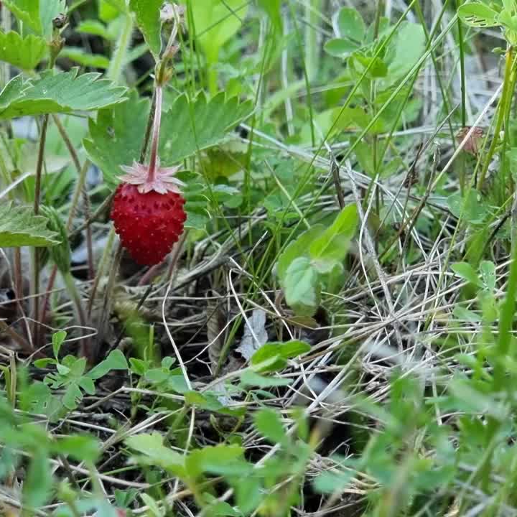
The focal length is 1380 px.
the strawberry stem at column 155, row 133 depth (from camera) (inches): 9.7
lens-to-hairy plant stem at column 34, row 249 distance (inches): 10.5
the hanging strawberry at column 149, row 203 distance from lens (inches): 9.7
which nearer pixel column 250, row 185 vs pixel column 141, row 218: pixel column 141, row 218
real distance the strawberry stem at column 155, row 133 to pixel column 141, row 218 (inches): 0.6
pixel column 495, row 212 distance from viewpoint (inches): 10.4
